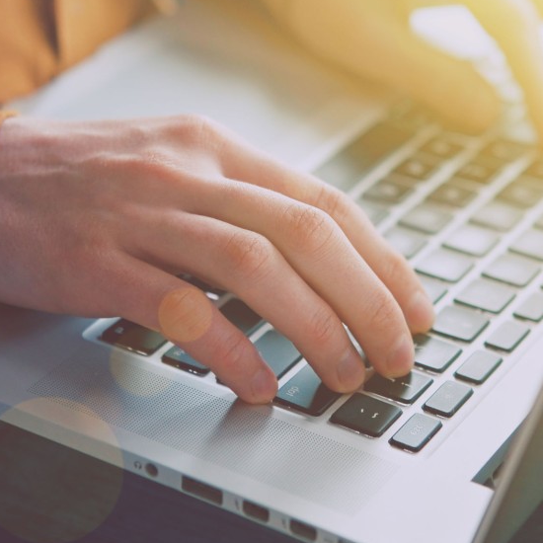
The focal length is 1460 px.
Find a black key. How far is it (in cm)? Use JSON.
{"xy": [363, 154], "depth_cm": 68.1}
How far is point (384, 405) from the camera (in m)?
0.521
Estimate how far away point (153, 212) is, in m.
0.545
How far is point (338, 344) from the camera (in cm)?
52.2
